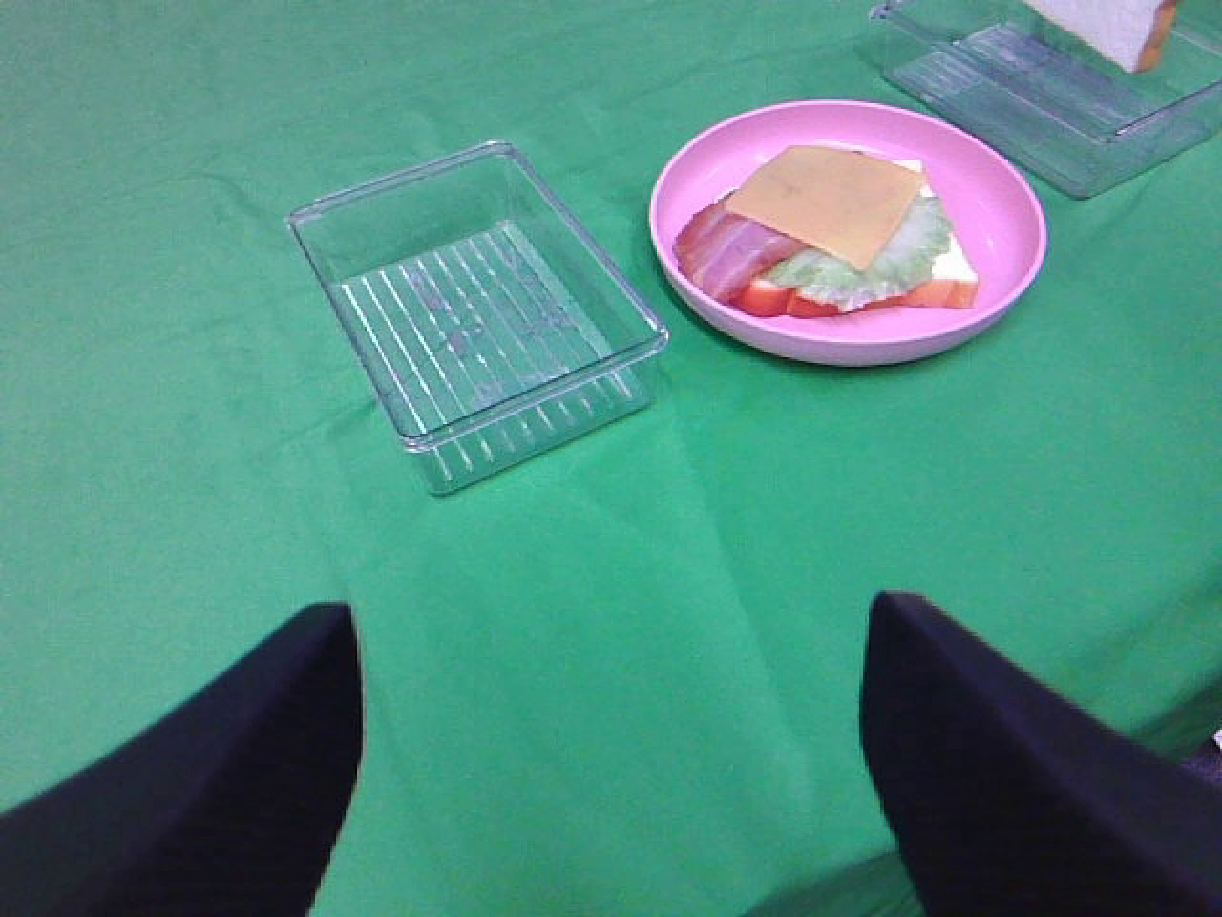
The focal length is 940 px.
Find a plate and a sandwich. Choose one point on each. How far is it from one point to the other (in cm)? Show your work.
Plate: pixel (995, 211), depth ≈ 53.3 cm
Sandwich: pixel (833, 230), depth ≈ 50.3 cm
Difference in the image plane ≈ 9.9 cm
Depth difference = 53.3 − 50.3 = 3.0 cm
Distance = √(difference in the image plane² + depth difference²) = √(9.9² + 3.0²) = 10.3 cm
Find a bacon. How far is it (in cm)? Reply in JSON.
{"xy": [722, 249], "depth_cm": 50.4}
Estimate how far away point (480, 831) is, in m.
0.34
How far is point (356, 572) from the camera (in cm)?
41.5
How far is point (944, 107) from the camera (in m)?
0.62
